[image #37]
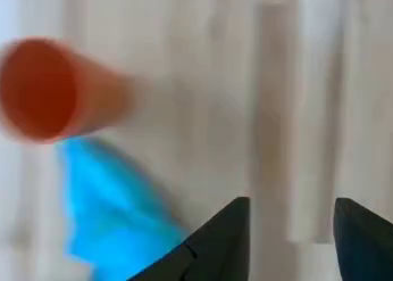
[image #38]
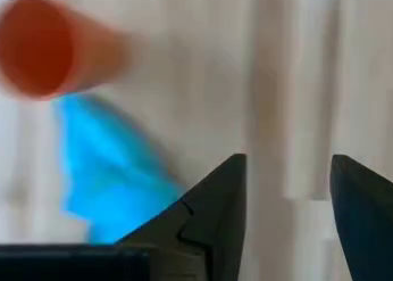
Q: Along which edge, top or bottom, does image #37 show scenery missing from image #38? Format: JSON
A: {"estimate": "top"}
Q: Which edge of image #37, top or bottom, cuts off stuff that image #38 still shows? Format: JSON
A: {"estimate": "bottom"}
